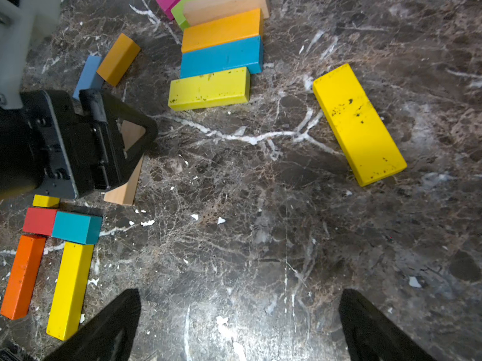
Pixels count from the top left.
left/right + up/down from the gripper axis to the loose yellow block
Answer in m. Answer in JSON. Positive means left and down. Answer: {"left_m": -0.091, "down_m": -0.049}
Tool tip moves 0.25 m along its heading. Still short of the loose yellow block afterwards? Answer in JSON. Answer: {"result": false}
